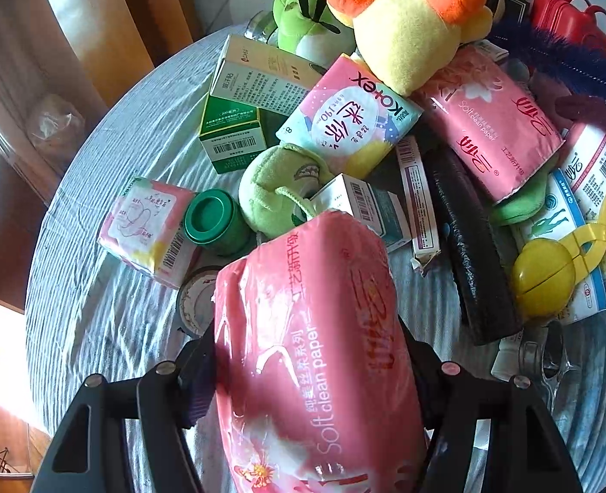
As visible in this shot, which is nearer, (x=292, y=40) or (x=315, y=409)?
(x=315, y=409)

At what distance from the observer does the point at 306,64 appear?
217mm

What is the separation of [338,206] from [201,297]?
121 mm

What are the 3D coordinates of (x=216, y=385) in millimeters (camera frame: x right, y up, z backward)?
(-33, -52, -87)

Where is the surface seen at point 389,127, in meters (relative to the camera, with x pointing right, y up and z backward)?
(0.059, 0.081, -0.162)

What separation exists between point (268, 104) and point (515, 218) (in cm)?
22.3

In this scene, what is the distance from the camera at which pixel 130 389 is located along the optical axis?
0.213ft

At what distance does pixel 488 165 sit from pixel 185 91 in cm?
40.4

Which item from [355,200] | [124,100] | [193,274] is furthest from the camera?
[124,100]

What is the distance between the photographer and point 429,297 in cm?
17.6

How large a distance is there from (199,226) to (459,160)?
0.202 meters

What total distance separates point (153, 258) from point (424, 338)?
7.72 inches

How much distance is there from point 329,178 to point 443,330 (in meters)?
0.134

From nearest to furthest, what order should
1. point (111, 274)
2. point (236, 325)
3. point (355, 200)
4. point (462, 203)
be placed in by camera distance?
point (236, 325) < point (355, 200) < point (462, 203) < point (111, 274)

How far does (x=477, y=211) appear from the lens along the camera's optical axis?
0.518 ft

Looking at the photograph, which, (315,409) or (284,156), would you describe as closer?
(315,409)

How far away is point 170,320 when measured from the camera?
7.33 inches

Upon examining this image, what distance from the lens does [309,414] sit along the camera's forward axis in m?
0.062

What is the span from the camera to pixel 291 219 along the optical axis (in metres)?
0.166

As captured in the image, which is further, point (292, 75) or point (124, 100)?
point (124, 100)

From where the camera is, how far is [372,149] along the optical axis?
17.1cm

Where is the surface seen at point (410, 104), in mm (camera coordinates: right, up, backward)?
(75, 100, -156)

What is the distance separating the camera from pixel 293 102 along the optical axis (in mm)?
203
